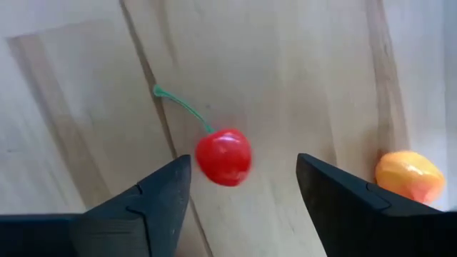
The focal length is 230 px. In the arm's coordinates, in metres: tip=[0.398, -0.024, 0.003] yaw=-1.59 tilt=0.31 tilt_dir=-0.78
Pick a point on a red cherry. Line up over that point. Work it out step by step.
Red cherry: pixel (223, 157)
Going straight down, the gripper lands at: (249, 167)
Offset right in the picture ~ -0.013 m
Offset up in the picture ~ 0.007 m
Picture right, in the arm's axes = (cos(yaw), sin(yaw)) = (cos(-1.59), sin(-1.59)) = (-0.019, -1.000)
Picture up, in the arm's axes = (-sin(yaw), cos(yaw)) = (1.000, -0.019)
Move = offset right * picture right + offset up * picture up = -0.013 * (-0.019, -1.000) + 0.007 * (1.000, -0.019) = (0.007, 0.013) m
Goal = tip + move = (0.398, -0.024) + (0.007, 0.013) = (0.405, -0.011) m
Length of the move = sqrt(0.007**2 + 0.013**2) = 0.015 m
Already lined up (within 0.02 m)? 0.015 < 0.02, so yes
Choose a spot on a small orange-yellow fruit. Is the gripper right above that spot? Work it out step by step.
Small orange-yellow fruit: pixel (409, 175)
Going straight down, the gripper lands at: (249, 167)
Offset right in the picture ~ 0.089 m
Offset up in the picture ~ -0.008 m
Picture right, in the arm's axes = (cos(yaw), sin(yaw)) = (cos(-1.59), sin(-1.59)) = (-0.019, -1.000)
Picture up, in the arm's axes = (-sin(yaw), cos(yaw)) = (1.000, -0.019)
Move = offset right * picture right + offset up * picture up = 0.089 * (-0.019, -1.000) + (-0.008) * (1.000, -0.019) = (-0.010, -0.089) m
Goal = tip + move = (0.398, -0.024) + (-0.010, -0.089) = (0.388, -0.113) m
Length of the move = sqrt((-0.010)**2 + (-0.089)**2) = 0.090 m
Lined up (within 0.02 m)? 0.090 >= 0.02, so no
